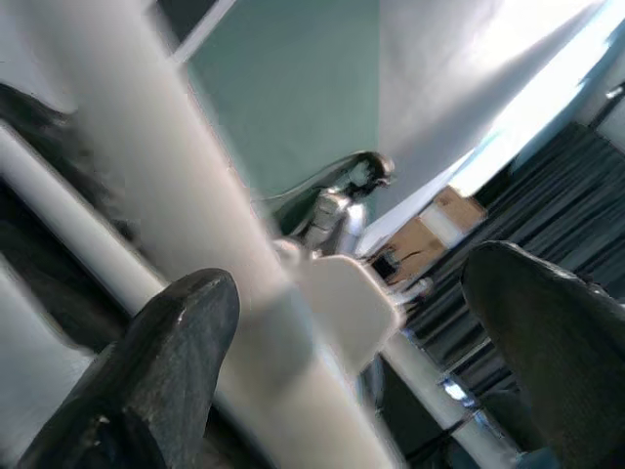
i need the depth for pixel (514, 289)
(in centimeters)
8.5cm

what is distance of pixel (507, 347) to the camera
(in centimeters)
8.4cm

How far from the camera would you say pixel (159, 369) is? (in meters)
0.062m

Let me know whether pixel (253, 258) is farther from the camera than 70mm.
yes

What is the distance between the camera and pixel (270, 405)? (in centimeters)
12.1cm

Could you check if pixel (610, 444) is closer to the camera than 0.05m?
no

